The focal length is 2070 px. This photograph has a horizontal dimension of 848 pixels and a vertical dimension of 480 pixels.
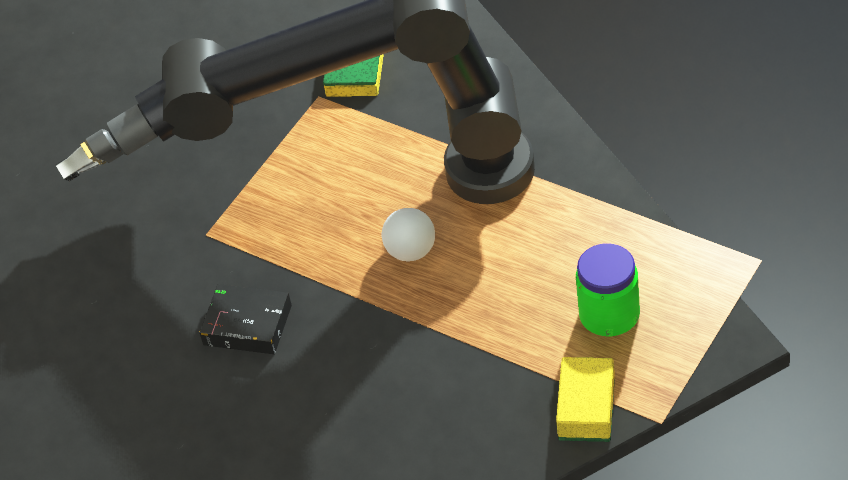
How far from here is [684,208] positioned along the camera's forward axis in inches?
138.62

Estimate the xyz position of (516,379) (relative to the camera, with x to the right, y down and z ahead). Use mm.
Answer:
(110, 165, 2451)

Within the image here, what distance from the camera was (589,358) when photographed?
2409mm

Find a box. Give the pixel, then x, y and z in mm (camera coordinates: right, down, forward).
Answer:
[245,319], at (-218, 97, 2520)

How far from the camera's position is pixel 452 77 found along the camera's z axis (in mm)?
2477

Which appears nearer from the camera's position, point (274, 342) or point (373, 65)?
point (274, 342)

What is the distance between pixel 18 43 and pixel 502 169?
76.2 centimetres

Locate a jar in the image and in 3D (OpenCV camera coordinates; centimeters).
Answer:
(607, 290), at (21.3, 5.9, 240.3)

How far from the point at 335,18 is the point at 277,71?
0.332 ft

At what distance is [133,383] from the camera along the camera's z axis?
2.512 meters

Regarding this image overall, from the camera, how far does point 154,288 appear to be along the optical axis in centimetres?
260.4

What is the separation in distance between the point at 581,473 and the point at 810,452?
0.912 metres

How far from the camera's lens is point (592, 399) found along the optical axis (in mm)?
2372

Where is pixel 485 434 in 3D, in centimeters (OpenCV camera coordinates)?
(7.2, 22.6, 240.6)

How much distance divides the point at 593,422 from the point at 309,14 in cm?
82.9

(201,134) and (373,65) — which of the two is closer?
(201,134)

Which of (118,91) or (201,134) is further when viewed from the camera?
(118,91)

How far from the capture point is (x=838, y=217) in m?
3.470

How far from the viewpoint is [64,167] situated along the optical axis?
257.1 cm
